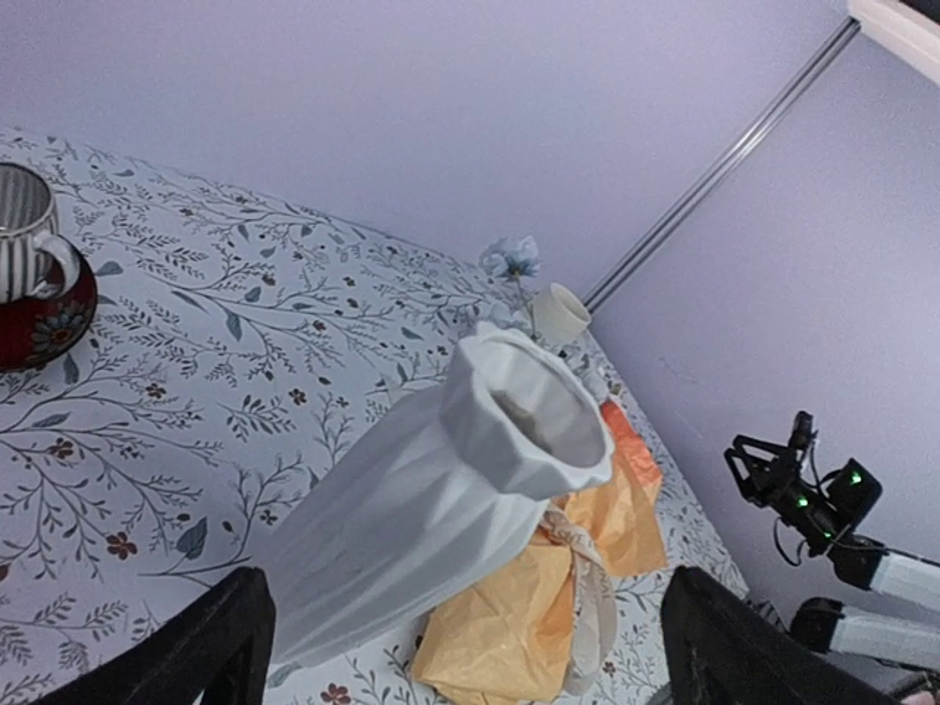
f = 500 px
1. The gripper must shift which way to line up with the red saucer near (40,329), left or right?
left
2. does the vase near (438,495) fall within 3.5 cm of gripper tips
No.
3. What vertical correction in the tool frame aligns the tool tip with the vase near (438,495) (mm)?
down 26
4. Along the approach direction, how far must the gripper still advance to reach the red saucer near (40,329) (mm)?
189
